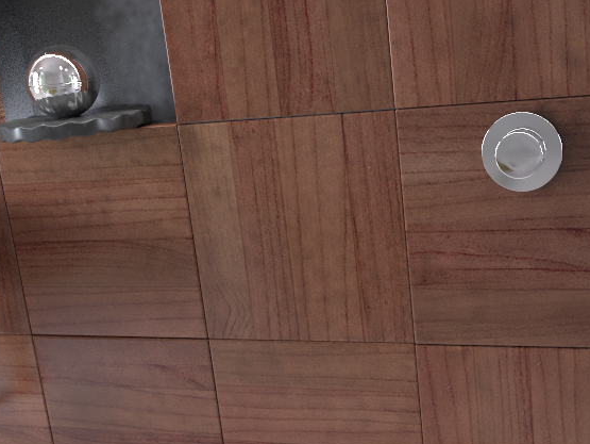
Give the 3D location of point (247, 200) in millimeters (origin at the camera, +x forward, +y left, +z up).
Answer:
(1314, 66, 29)

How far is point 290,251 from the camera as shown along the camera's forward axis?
1.31 m

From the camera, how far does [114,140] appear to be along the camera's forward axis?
53.8 inches

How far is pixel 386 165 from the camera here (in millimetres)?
1229

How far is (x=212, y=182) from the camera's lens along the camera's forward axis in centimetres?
133

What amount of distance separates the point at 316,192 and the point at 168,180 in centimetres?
22

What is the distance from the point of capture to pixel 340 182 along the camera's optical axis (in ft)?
4.13

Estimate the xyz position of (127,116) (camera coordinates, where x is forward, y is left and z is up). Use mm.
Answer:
(1319, 232, 145)

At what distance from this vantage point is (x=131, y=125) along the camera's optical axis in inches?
52.2

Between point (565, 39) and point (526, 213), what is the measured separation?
21cm

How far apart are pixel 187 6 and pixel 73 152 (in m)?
0.29

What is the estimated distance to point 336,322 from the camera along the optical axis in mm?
1309

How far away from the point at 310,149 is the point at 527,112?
0.95 feet

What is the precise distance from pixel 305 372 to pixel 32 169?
1.68ft

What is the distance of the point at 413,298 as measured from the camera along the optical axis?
1.26 meters

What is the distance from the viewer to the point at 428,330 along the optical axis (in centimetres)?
126

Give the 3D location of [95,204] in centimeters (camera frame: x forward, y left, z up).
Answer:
(141, 30, 2)

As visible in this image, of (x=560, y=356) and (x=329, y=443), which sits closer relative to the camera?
(x=560, y=356)

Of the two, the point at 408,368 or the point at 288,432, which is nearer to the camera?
the point at 408,368

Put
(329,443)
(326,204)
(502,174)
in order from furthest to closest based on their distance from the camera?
(329,443)
(326,204)
(502,174)

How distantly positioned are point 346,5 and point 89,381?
717 mm

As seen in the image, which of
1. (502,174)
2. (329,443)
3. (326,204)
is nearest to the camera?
(502,174)

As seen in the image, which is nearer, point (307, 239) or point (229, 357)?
point (307, 239)
